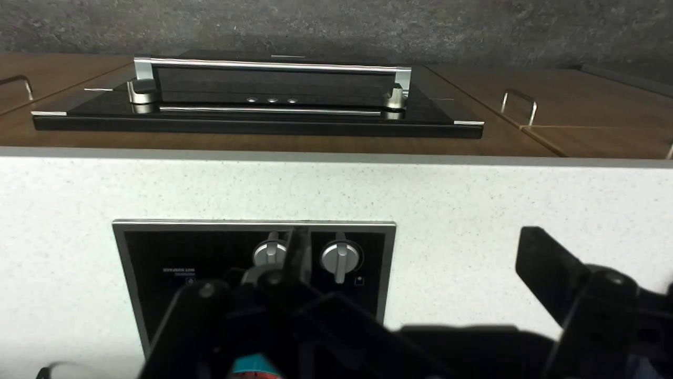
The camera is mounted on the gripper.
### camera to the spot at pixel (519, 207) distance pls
roughly 16.6 in

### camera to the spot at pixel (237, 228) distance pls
roughly 16.1 in

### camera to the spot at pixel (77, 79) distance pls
roughly 28.7 in

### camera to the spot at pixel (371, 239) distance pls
roughly 16.7 in

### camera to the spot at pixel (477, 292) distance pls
roughly 18.7 in

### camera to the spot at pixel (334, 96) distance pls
roughly 23.8 in

